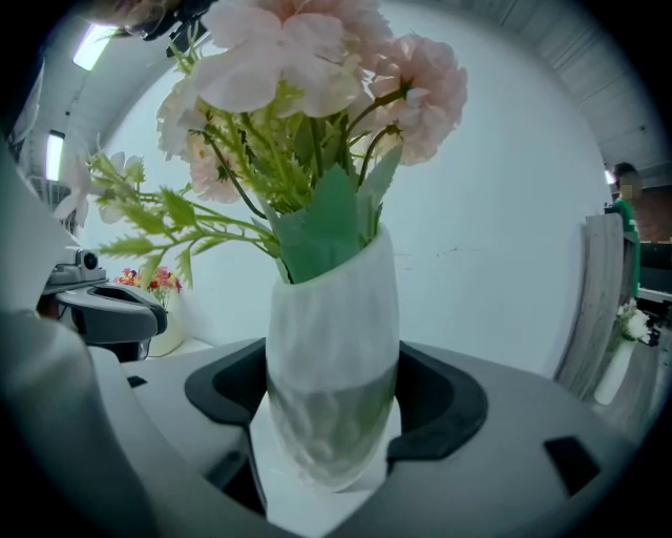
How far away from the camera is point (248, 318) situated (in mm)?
268

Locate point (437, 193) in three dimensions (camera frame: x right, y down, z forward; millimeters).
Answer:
(164, -118, 219)

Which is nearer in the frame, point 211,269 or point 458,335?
point 458,335

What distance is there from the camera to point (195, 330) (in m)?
0.290

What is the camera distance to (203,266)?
0.892 ft

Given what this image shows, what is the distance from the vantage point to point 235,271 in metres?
0.263

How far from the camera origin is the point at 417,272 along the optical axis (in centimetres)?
23.2

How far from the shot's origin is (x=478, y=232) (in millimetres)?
216

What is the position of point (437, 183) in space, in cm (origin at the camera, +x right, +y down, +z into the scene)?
(16.6, -13.6, 21.7)

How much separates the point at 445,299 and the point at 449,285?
2.5 centimetres

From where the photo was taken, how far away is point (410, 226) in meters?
0.228

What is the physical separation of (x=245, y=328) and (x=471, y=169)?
51.6 centimetres

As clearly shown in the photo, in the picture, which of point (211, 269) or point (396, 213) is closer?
point (396, 213)

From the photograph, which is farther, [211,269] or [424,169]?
[211,269]

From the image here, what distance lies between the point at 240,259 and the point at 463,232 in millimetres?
386

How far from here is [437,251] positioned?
8.91 inches

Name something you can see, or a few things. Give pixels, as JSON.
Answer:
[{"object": "white vase", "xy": [334, 357]}]

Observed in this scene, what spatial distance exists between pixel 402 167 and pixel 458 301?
24.0 cm
